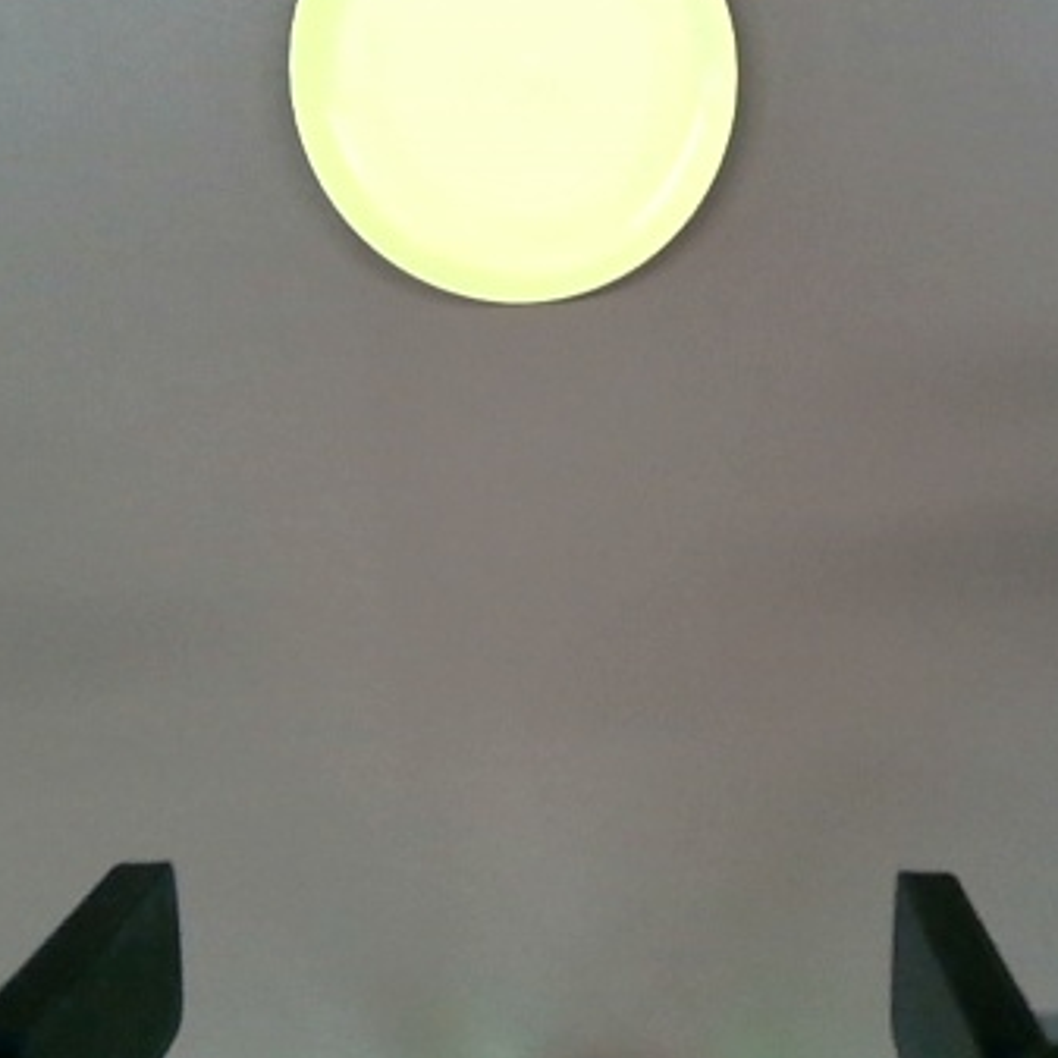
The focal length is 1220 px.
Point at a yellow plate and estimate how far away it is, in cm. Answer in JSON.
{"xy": [513, 70], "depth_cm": 51.4}
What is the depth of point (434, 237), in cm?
53.2
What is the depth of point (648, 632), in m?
0.594
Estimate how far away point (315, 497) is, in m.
0.571
